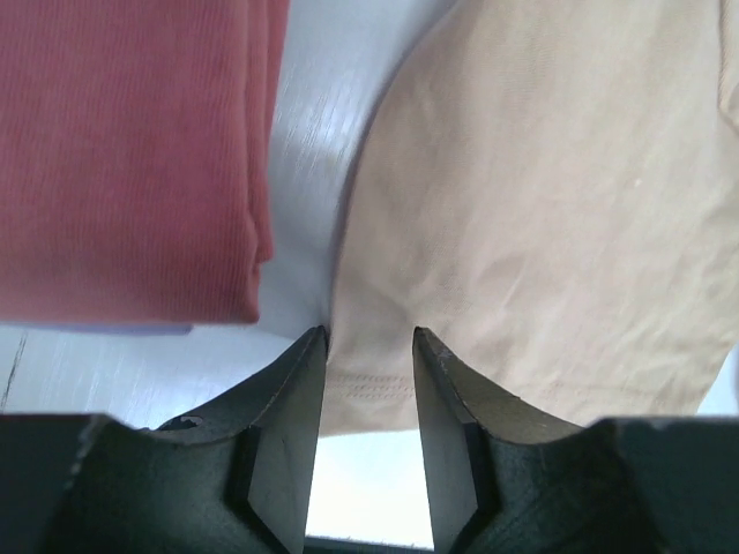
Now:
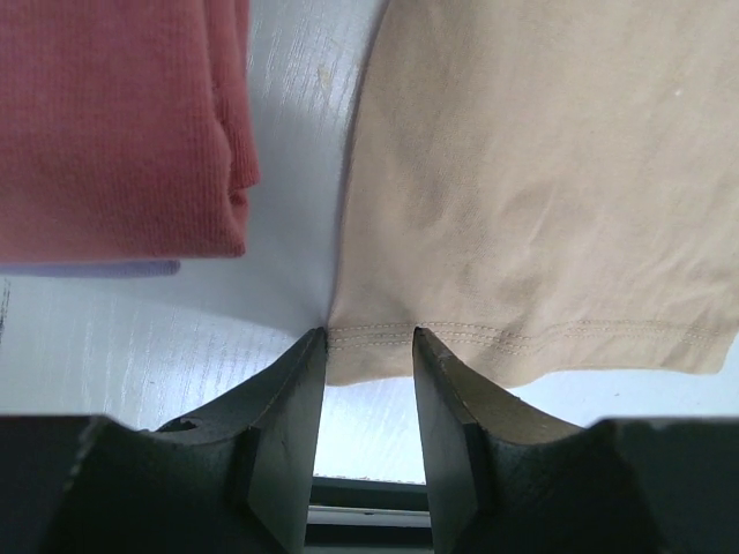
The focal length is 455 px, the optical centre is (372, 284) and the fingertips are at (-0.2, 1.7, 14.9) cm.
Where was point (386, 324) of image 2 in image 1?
[367, 376]
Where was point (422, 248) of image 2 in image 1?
[405, 307]
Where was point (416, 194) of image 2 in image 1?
[402, 258]
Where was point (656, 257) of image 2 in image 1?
[623, 327]
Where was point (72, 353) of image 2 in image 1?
[75, 403]
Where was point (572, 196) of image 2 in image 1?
[543, 267]
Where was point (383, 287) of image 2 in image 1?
[371, 344]
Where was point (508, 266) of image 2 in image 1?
[484, 327]
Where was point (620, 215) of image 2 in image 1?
[588, 286]
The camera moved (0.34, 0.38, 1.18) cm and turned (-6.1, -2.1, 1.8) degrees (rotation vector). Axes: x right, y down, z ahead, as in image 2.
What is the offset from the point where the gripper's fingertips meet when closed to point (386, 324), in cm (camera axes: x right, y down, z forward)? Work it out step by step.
Same point in image 1: (367, 376)
Lens distortion: small
Without the rotation = (367, 376) rotated by (6.1, 2.1, -1.8) degrees = (386, 326)
Shift in y = 326 - 324 = 2 px, too small to triangulate
Estimated depth ~ 14.8 cm
Right of the camera = (x - centre x) * depth / focal length = (386 - 372) * 14.8 / 455 = 0.5 cm
Down from the camera = (y - centre y) * depth / focal length = (324 - 284) * 14.8 / 455 = 1.3 cm
From the fingertips = (right, down, depth) - fingertips = (0.5, 1.3, 14.8) - (-0.2, 1.7, 14.9) = (0.7, -0.4, -0.1) cm
Would the fingertips close on that exact spot? yes
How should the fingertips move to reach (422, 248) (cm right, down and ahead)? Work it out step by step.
Same point in image 1: (405, 307)
Lens distortion: small
Without the rotation = (405, 307) rotated by (6.1, 2.1, -1.8) degrees = (422, 257)
Shift in y = 257 - 248 = 9 px, too small to triangulate
Estimated depth ~ 13.9 cm
Right of the camera = (x - centre x) * depth / focal length = (422 - 372) * 13.9 / 455 = 1.5 cm
Down from the camera = (y - centre y) * depth / focal length = (248 - 284) * 13.9 / 455 = -1.1 cm
From the fingertips = (right, down, depth) - fingertips = (1.5, -1.1, 13.9) - (-0.2, 1.7, 14.9) = (1.7, -2.8, -1.0) cm
Would the fingertips close on that exact spot? no
